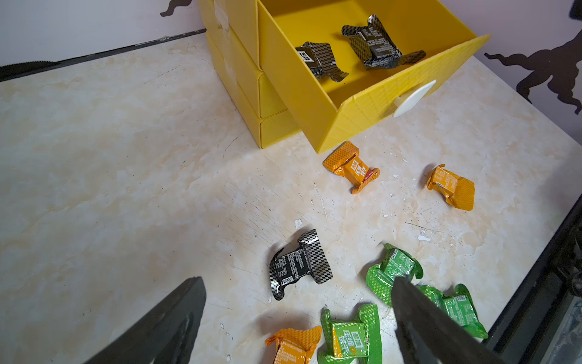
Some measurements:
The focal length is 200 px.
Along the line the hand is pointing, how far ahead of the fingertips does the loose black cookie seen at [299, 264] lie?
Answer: 128 mm
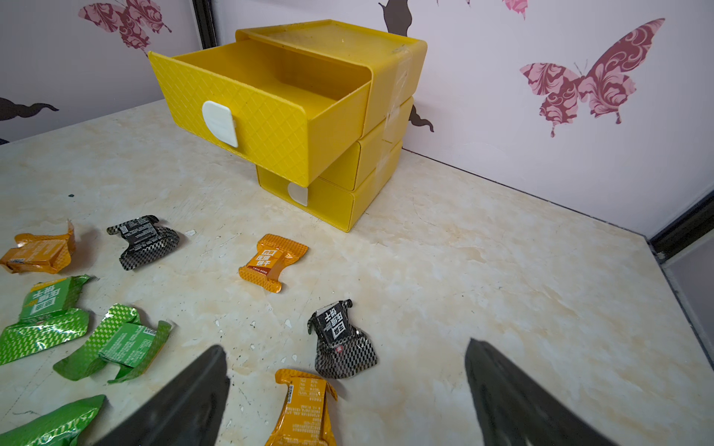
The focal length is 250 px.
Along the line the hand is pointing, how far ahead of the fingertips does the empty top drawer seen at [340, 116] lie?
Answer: 176 mm
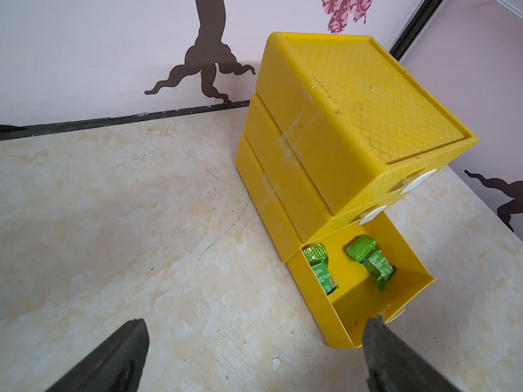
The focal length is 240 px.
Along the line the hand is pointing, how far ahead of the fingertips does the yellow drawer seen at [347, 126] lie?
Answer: 156 mm
